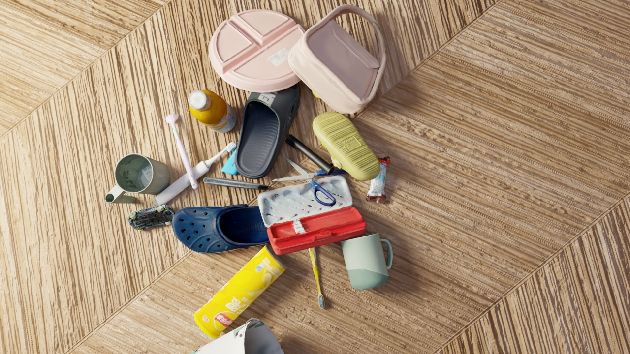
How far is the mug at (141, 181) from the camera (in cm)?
98.2
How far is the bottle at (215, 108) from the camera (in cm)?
94.1
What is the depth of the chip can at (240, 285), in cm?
96.2
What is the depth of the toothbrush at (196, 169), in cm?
101.5
